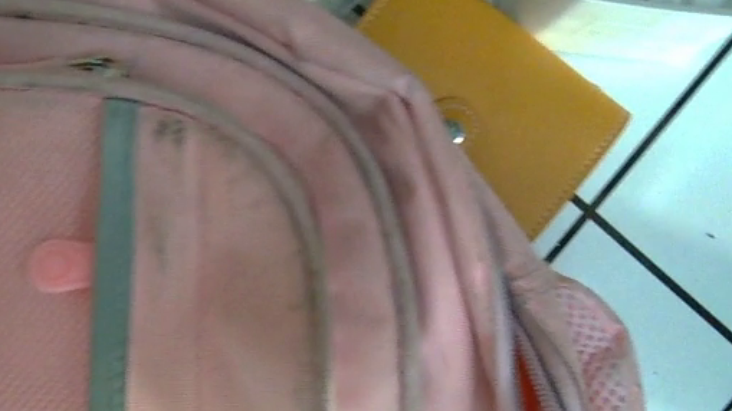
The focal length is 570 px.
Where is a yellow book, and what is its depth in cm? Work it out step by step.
Location: (535, 121)
Opposite edges: (372, 5), (583, 177)
Apparent size = sqrt((583 - 372)**2 + (177 - 5)**2) = 272 px
Physical size ~ 10.2 cm
Depth = focal length * physical size / apparent size = 570 * 10.2 / 272 = 21.4 cm
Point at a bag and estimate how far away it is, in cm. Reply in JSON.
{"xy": [164, 242], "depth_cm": 14.3}
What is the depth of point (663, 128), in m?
0.23
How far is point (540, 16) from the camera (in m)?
0.21
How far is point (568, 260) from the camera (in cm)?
23.2
